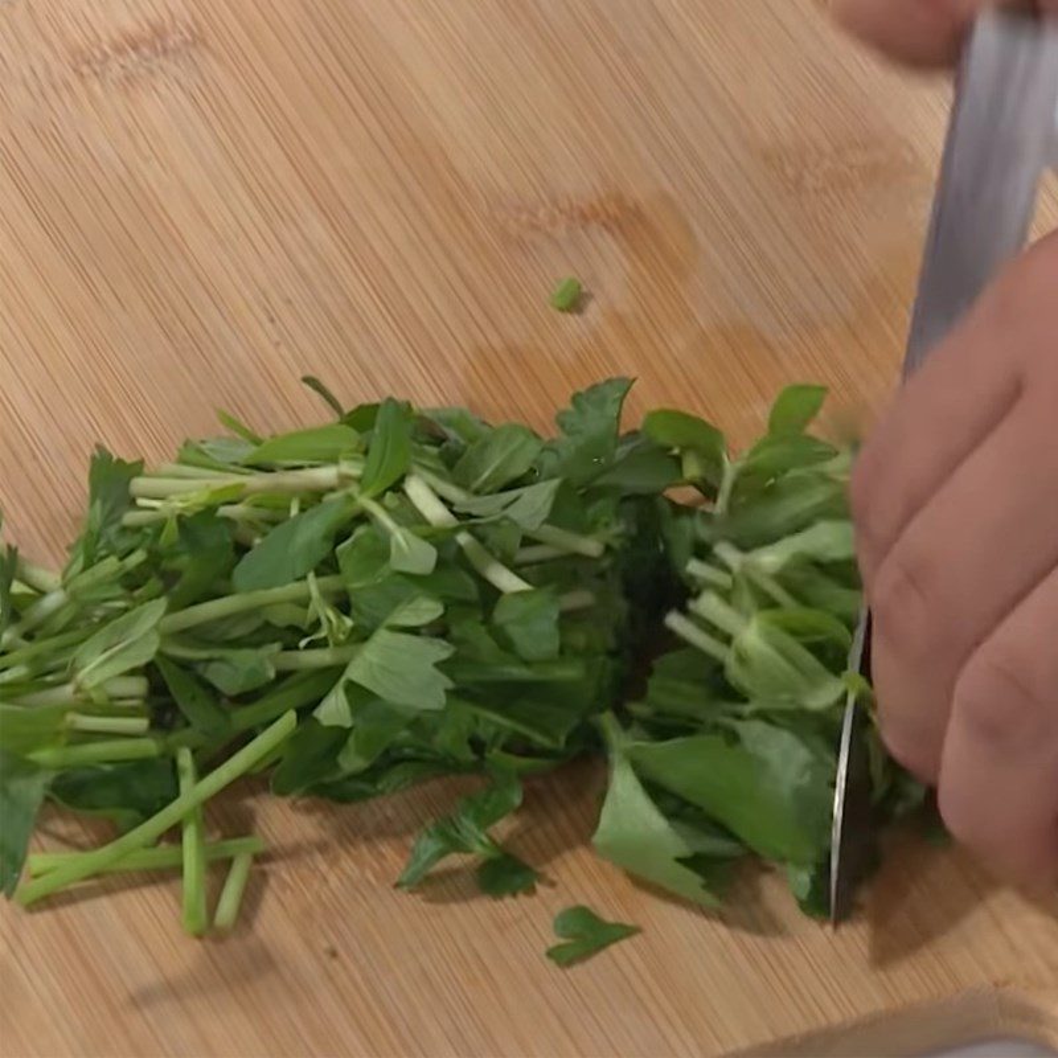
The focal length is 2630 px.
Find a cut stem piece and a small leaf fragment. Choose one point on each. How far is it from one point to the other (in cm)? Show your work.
Cut stem piece: at (162, 817), depth ≈ 45.8 cm
Small leaf fragment: at (585, 935), depth ≈ 45.6 cm
Offset in the image plane ≈ 7.6 cm
Depth offset = 45.8 − 45.6 = 0.2 cm
Straight-line distance = √(offset in the image plane² + depth offset²) = √(7.6² + 0.2²) = 7.6 cm
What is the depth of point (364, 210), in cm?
51.0
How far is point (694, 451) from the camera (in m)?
0.478
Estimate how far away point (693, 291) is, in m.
0.506
